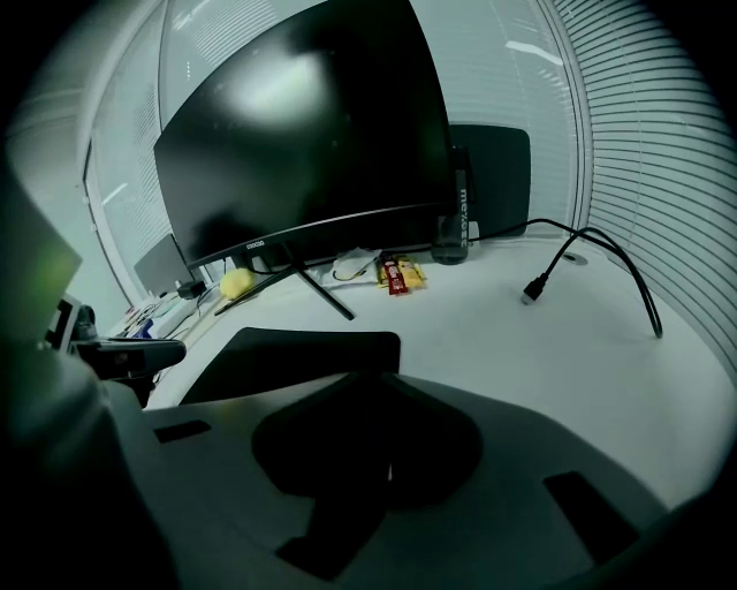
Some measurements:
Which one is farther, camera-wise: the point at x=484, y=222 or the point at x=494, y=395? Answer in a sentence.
Between the point at x=484, y=222 and the point at x=494, y=395, the more distant from the lens is the point at x=484, y=222.

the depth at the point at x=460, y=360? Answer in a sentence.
The camera is separated from the point at x=460, y=360 by 5.9 inches.

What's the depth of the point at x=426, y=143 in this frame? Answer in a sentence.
The z-distance from the camera to the point at x=426, y=143 is 5.9 inches.

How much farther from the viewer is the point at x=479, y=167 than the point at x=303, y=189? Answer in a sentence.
Behind the point at x=303, y=189, at a greater camera distance, sits the point at x=479, y=167, by 2.5 inches.

